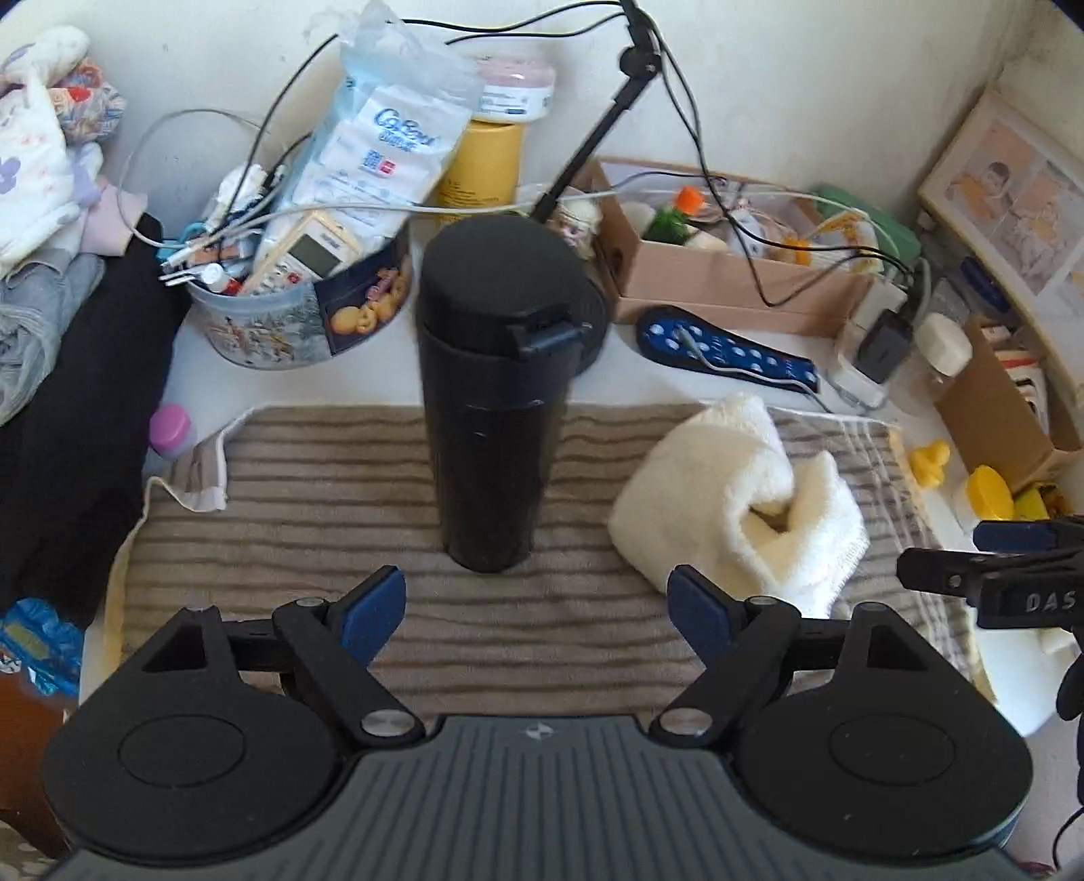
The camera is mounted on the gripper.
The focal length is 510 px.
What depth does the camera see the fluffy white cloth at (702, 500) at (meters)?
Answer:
Approximately 0.286 meters.
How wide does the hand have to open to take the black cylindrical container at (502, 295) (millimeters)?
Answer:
The black cylindrical container at (502, 295): about 56 millimeters.
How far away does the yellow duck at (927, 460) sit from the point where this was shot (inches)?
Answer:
15.5 inches.
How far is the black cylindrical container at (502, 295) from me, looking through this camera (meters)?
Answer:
Approximately 0.152 meters.
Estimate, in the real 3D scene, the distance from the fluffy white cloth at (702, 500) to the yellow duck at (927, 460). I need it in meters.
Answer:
Around 0.310 meters, point to point.
